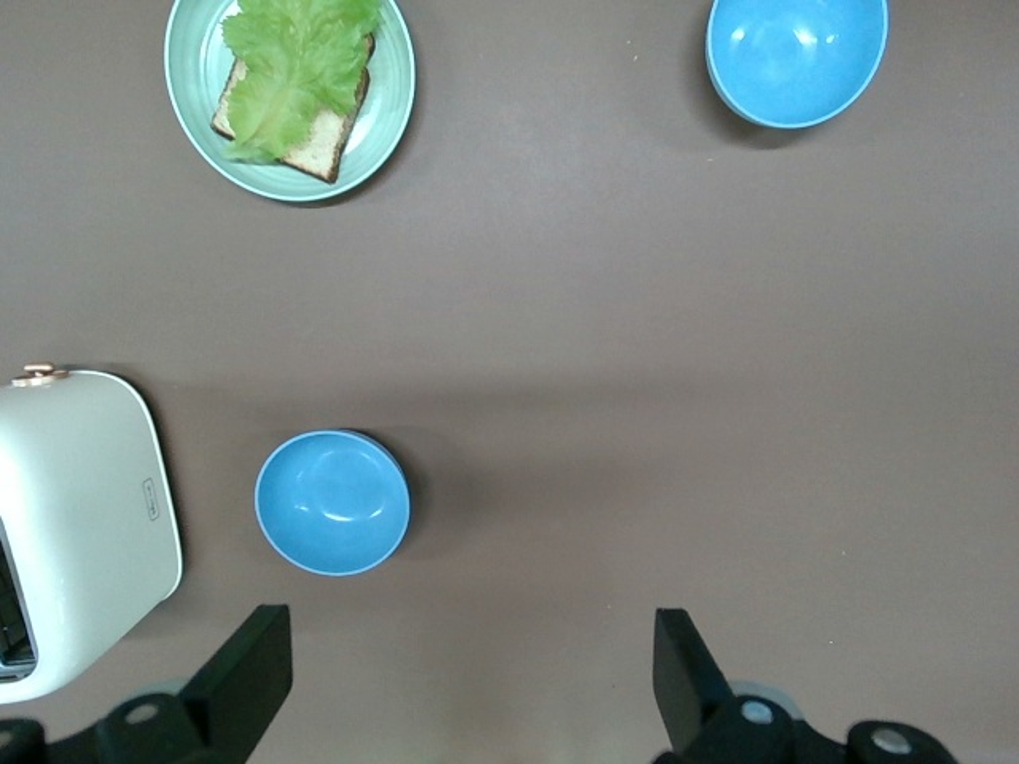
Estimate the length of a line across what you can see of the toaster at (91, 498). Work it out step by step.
Physical span ≈ 24.1 cm
Opposite edges: (91, 371), (91, 662)
Span in the image = 662 - 371 = 291 px
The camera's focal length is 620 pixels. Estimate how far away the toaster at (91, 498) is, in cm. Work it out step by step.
Depth = focal length · physical span / span in the image = 620 · 24.1 / 291 = 51.3 cm
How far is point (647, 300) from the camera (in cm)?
54.7
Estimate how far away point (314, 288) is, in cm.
54.6
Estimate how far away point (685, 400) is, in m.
0.567
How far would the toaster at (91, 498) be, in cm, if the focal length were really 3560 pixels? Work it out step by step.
Depth = focal length · physical span / span in the image = 3560 · 24.1 / 291 = 294.8 cm
